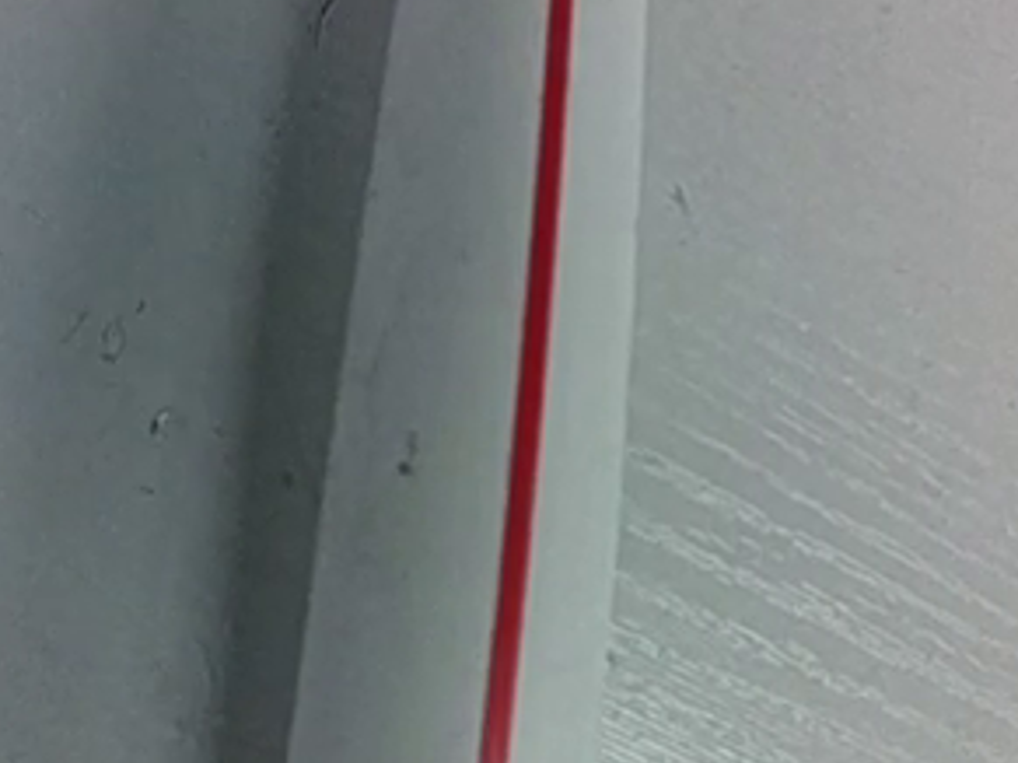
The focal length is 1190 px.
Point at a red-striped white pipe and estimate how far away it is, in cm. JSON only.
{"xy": [460, 593], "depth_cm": 9.9}
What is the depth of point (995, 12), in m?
0.150
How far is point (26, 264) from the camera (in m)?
0.105
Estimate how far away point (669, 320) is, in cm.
12.1
